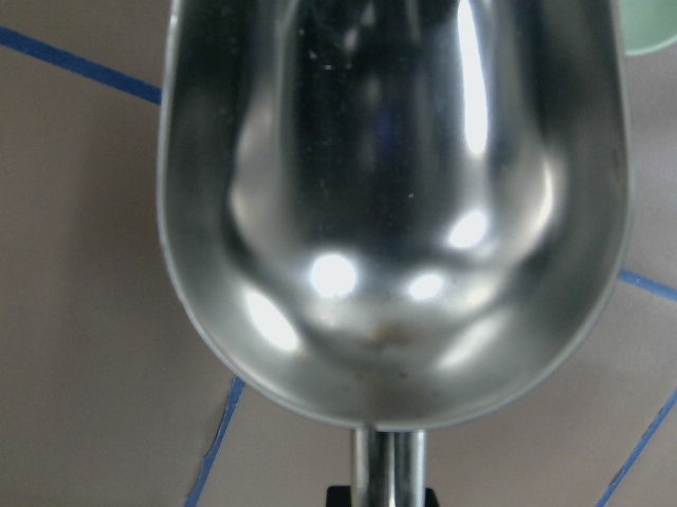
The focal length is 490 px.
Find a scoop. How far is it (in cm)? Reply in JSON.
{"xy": [394, 180], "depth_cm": 13.6}
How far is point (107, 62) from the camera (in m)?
0.280
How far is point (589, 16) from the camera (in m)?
0.140
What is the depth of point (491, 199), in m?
0.136
